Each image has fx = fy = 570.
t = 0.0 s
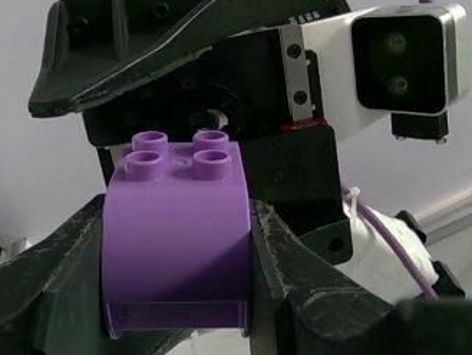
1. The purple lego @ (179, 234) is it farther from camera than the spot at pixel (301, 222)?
No
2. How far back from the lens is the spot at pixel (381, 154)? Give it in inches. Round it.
It's roughly 31 inches from the lens.
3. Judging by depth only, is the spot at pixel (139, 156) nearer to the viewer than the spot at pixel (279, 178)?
Yes
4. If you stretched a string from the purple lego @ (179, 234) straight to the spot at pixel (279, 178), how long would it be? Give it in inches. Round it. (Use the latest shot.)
Around 5 inches.
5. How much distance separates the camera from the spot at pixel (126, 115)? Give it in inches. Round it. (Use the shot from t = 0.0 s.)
9 inches from the camera.
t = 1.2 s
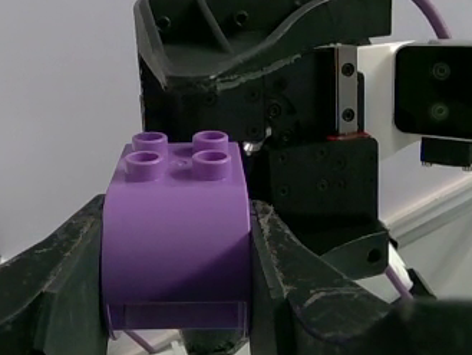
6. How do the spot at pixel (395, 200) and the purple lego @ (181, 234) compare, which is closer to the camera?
Looks like the purple lego @ (181, 234).
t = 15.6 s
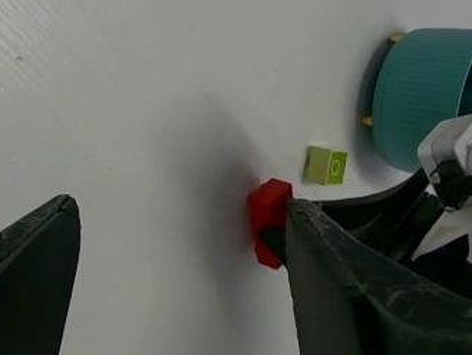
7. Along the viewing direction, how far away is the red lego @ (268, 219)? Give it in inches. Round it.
17 inches from the camera.
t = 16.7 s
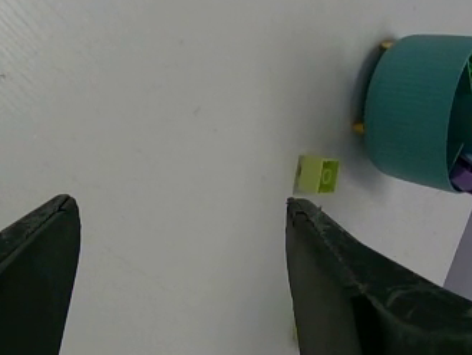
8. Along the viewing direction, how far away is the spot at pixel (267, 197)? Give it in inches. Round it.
19 inches.
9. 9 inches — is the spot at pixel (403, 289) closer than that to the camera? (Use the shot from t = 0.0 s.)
No
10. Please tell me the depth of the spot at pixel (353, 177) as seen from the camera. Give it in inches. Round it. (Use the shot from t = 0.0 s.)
Estimated at 32 inches.
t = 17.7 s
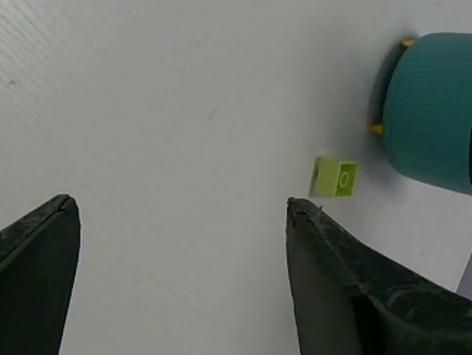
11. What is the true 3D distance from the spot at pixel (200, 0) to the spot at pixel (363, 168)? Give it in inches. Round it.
11 inches or so.
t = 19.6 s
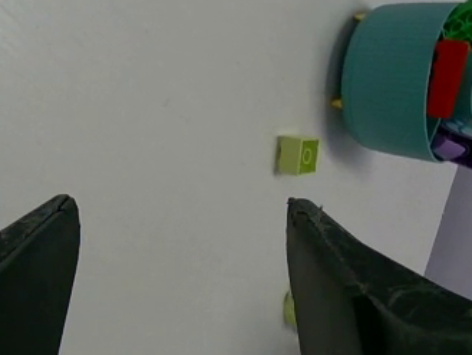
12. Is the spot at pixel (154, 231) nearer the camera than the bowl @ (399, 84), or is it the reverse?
The nearer one is the spot at pixel (154, 231).
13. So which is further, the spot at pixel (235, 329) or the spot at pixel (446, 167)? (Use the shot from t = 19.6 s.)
the spot at pixel (446, 167)
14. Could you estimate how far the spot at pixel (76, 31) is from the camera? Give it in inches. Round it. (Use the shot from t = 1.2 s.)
It's about 25 inches away.
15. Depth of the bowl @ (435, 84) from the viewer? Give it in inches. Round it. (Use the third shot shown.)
Depth: 20 inches.
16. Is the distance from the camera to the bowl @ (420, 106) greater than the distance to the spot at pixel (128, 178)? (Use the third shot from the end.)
Yes
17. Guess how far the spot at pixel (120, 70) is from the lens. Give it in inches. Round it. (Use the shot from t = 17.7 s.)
Somewhere near 12 inches.
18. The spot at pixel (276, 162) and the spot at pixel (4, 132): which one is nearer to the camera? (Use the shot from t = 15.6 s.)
The spot at pixel (4, 132) is closest.
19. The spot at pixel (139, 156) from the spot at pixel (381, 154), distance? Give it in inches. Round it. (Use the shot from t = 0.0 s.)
Looks like 27 inches.
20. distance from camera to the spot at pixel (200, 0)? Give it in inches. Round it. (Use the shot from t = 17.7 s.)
Somewhere near 13 inches.
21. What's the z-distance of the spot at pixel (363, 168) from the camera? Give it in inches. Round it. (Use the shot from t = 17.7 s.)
Around 22 inches.
